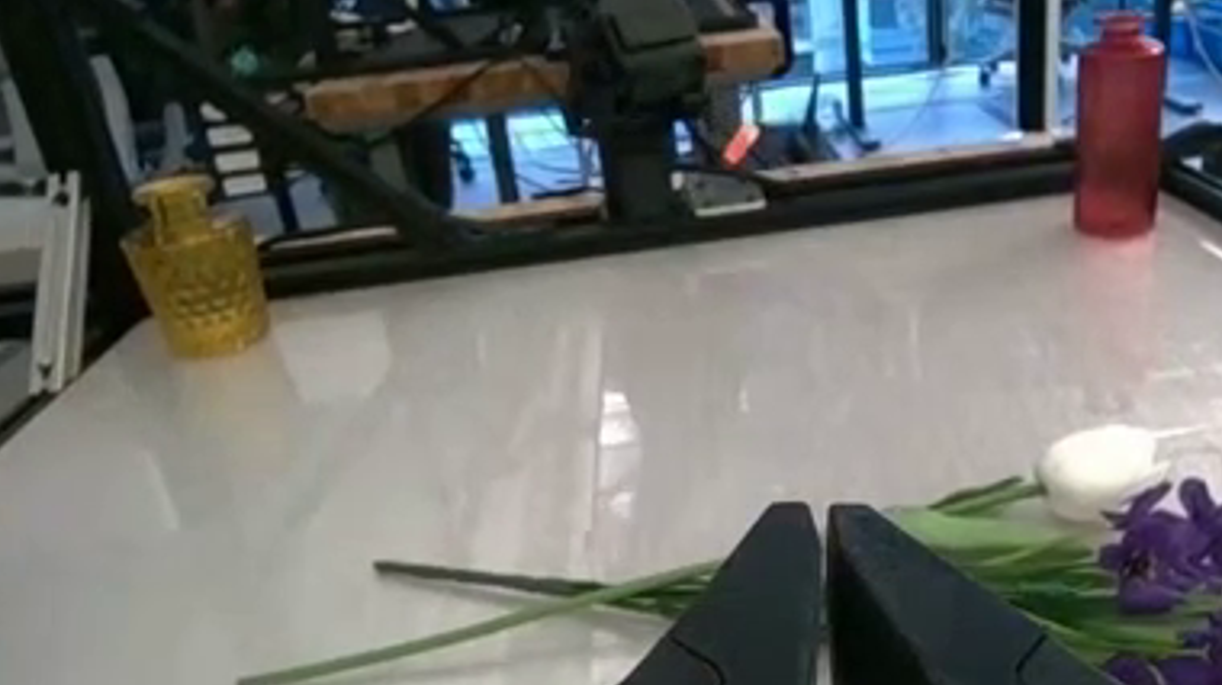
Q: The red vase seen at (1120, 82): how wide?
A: approximately 4.6 centimetres
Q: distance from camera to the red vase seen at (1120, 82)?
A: approximately 60.5 centimetres
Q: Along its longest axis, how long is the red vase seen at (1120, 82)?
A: approximately 13.2 centimetres
